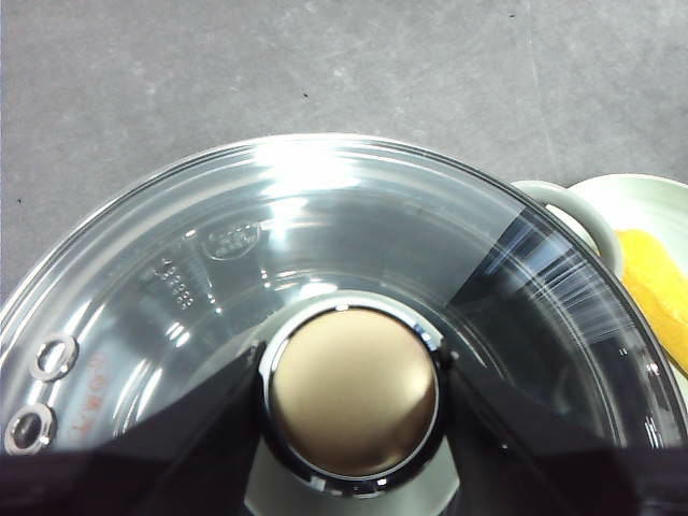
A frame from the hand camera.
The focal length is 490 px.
**Question:** How much distance lies between the surface at (401, 29) and the surface at (81, 382), point to point?
**Answer:** 41.2 centimetres

**Question:** Tell me how far it is between the surface at (376, 125) and the surface at (47, 434).
**Answer:** 31.8 centimetres

**Question:** i need the depth for the surface at (534, 89)
**Answer:** 43.8 centimetres

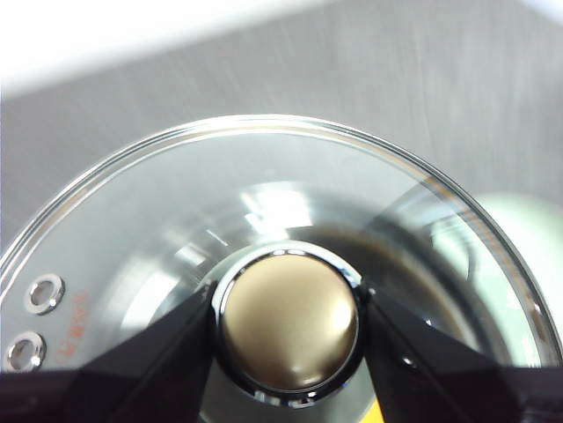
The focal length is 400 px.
**Question:** How much distance lies between the surface at (429, 132) and the surface at (152, 373), point to point?
**Answer:** 53.0 centimetres

**Question:** Tell me how far it is between the surface at (312, 314) and the surface at (329, 365).
**Answer:** 1.3 centimetres

**Question:** i need the depth for the surface at (312, 314)
**Answer:** 10.5 centimetres

